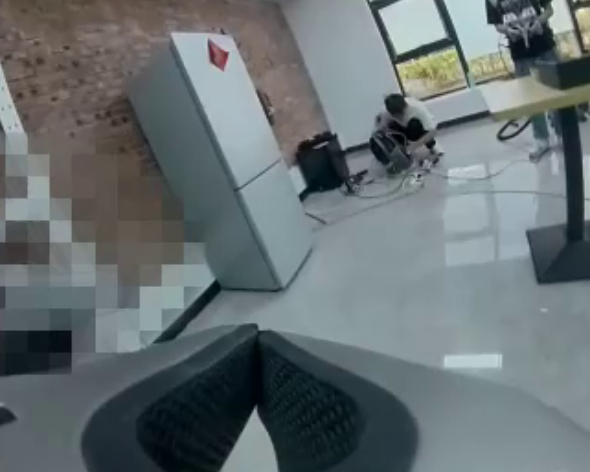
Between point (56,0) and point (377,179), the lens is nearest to point (56,0).
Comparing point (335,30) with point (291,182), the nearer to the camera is point (291,182).
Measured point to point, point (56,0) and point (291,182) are 1.85 m apart.
